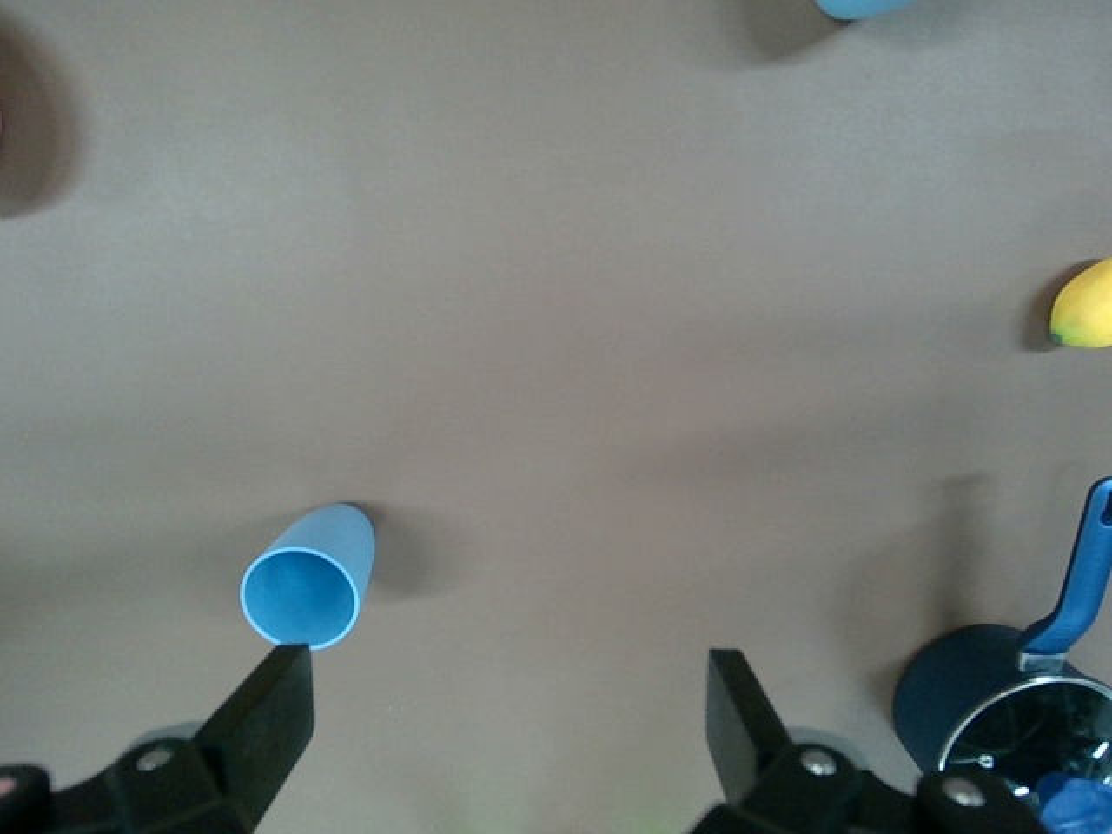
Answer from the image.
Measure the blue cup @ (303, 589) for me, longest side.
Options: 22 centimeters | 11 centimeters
11 centimeters
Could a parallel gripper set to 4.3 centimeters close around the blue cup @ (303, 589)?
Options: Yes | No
No
